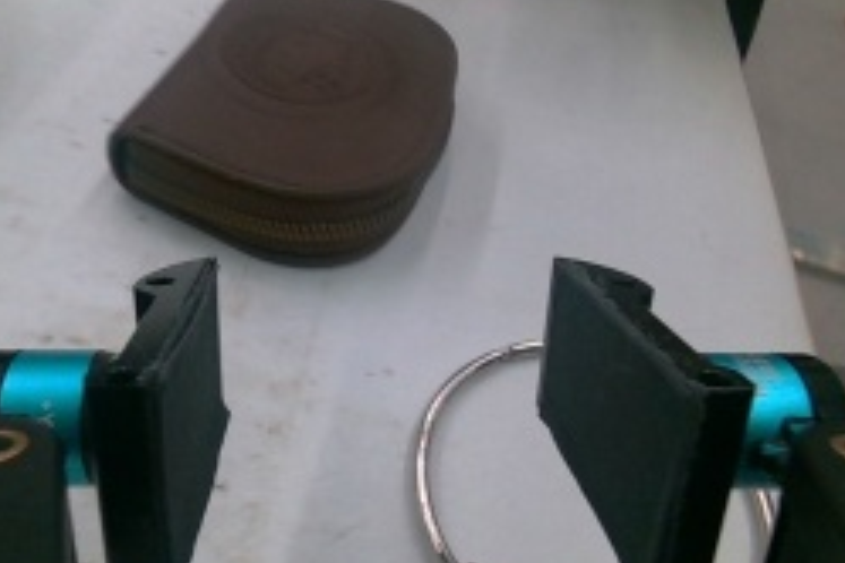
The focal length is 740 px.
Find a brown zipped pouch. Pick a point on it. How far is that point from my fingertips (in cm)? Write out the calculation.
Where the fingertips would meet: at (382, 357), depth ~ 11.4 cm
Brown zipped pouch: at (296, 133), depth ~ 20.2 cm
Forward = object depth - fingertip depth = 20.2 - 11.4 = 8.8 cm
Right of the fingertips ~ -1.6 cm
Down from the fingertips ~ -5.5 cm
Straight-line distance = sqrt(forward**2 + right**2 + down**2) = sqrt(8.8**2 + (-1.6)**2 + (-5.5)**2) = 10.5 cm
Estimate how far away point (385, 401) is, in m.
0.187
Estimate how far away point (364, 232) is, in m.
0.203
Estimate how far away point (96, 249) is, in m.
0.206
